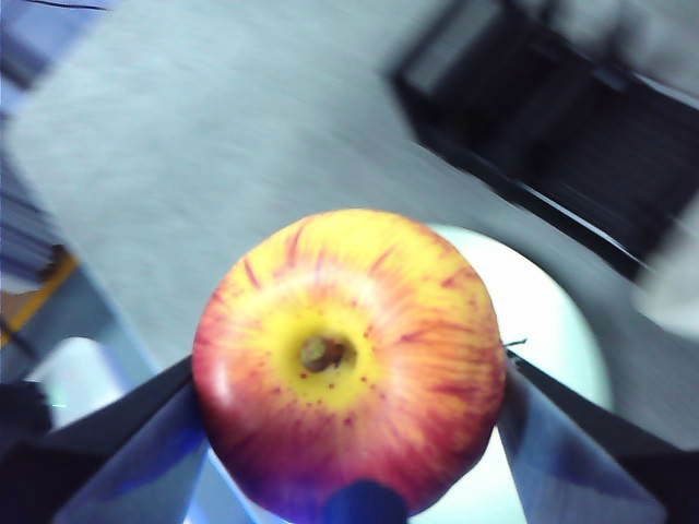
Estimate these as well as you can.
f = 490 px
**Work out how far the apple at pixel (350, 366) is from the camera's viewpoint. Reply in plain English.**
The depth is 9.3 centimetres.

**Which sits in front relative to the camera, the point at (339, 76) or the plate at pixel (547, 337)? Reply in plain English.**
The plate at pixel (547, 337), it seems.

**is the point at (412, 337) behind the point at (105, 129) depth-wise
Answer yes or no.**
no

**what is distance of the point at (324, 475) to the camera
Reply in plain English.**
Depth: 8.9 centimetres.

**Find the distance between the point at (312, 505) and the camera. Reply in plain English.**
It's 9.0 centimetres away.

